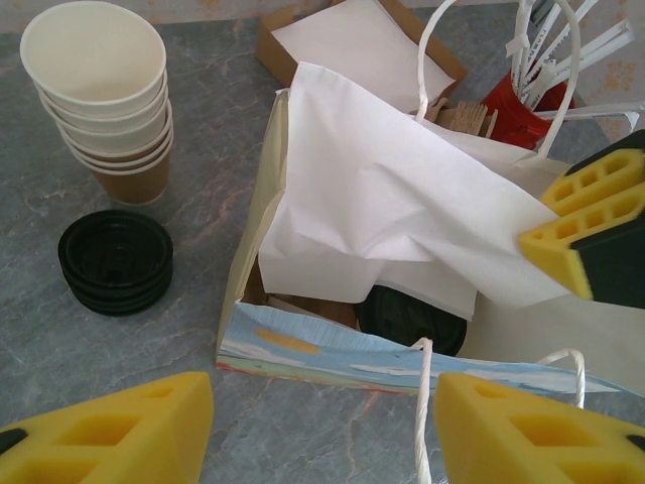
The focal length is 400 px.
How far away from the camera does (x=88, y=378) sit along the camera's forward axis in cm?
35.3

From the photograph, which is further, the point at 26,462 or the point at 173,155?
the point at 173,155

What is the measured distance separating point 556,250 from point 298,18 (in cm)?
51.5

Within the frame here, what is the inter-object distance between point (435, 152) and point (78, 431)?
0.548 feet

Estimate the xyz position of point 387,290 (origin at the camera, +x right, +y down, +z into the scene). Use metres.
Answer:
(0.055, 0.038, 0.315)

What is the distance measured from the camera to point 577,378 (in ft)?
0.580

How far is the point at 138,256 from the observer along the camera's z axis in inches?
14.24

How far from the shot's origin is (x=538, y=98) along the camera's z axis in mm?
481

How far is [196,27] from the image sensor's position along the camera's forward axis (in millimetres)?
525

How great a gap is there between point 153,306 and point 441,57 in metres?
0.502

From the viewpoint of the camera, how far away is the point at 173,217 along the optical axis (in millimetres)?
426

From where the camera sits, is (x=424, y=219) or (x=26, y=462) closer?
(x=26, y=462)

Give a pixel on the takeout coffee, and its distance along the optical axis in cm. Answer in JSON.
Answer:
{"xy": [408, 318], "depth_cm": 31.0}

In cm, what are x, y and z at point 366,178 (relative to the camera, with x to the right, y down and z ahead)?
(2.5, -3.3, 20.2)

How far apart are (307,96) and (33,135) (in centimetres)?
38.3

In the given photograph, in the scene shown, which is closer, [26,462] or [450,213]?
[26,462]

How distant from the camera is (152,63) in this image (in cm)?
29.1

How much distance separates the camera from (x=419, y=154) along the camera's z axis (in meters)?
0.185
